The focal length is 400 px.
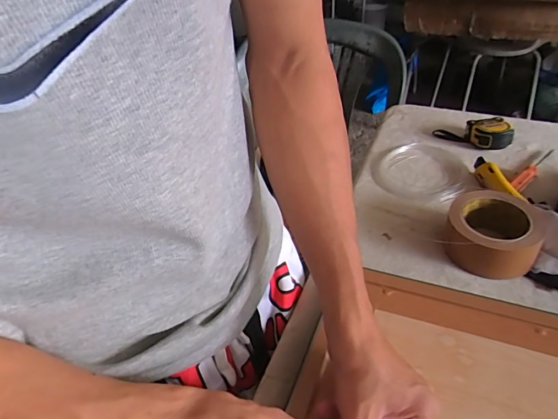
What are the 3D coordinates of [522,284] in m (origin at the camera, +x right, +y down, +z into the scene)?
(0.283, 0.088, 0.446)

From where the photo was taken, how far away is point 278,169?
13.16 inches

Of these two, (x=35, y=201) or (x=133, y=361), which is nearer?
(x=35, y=201)

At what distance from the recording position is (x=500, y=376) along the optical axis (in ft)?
1.15

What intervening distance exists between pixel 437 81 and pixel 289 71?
2.51 meters

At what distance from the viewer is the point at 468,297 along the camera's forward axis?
42.2cm

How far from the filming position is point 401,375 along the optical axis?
11.57 inches

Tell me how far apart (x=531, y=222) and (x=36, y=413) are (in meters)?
0.50

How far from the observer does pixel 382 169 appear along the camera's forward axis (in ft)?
2.14

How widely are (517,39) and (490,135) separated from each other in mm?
1492

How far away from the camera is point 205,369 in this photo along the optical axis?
37.4 cm

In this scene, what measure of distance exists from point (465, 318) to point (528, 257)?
0.10 meters

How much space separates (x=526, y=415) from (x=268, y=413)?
0.723 feet

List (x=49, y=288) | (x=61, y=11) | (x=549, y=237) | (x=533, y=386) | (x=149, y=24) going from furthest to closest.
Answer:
(x=549, y=237) → (x=533, y=386) → (x=49, y=288) → (x=149, y=24) → (x=61, y=11)

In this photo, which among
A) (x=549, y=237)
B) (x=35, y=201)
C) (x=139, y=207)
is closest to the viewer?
(x=35, y=201)

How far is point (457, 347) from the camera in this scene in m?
0.38

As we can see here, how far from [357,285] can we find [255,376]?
0.17m

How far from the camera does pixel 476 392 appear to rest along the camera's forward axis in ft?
1.12

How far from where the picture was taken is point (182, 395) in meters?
0.28

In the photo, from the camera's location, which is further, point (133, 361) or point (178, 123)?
point (133, 361)

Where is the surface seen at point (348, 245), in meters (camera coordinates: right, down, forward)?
(0.055, 0.028, 0.315)

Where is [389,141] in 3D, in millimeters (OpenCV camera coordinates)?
(207, -127, 733)
